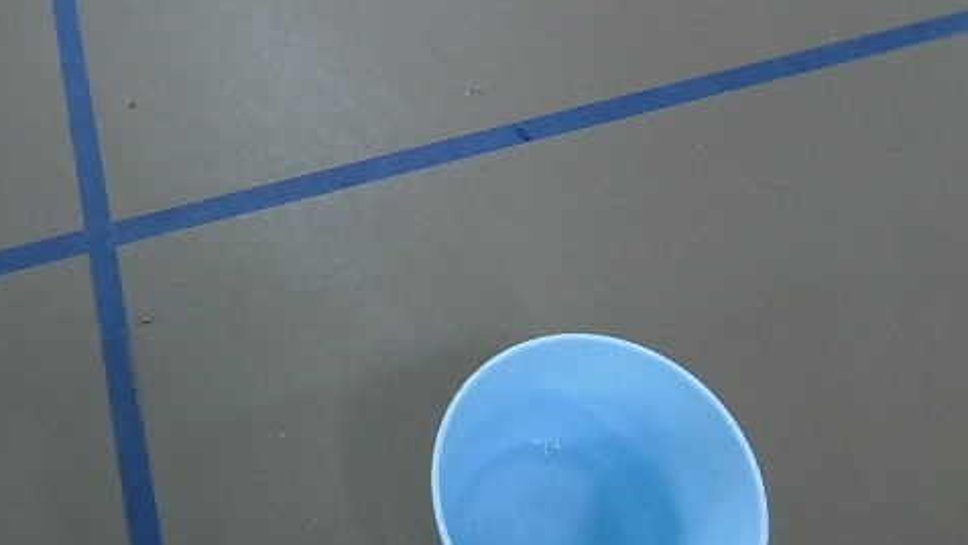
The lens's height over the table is 30.5 cm.
